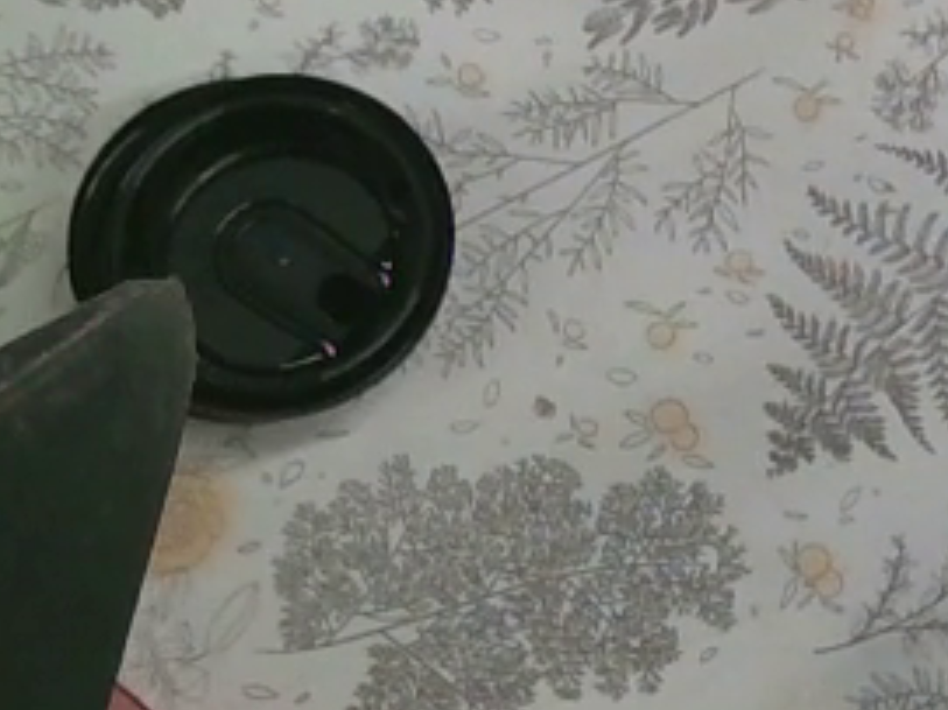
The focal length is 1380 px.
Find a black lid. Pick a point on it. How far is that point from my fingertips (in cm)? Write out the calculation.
Where the fingertips would meet: pixel (589, 322), depth ≈ 14.9 cm
Black lid: pixel (274, 194), depth ≈ 36.3 cm
Ahead = object depth - fingertip depth = 36.3 - 14.9 = 21.4 cm
Right of the fingertips ≈ -8.5 cm
Down from the fingertips ≈ -0.8 cm
Total distance = √(ahead² + right² + down²) = √(21.4² + (-8.5)² + (-0.8)²) = 23.0 cm
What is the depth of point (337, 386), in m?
0.340
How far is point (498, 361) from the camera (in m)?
0.398
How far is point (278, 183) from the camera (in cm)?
36.5
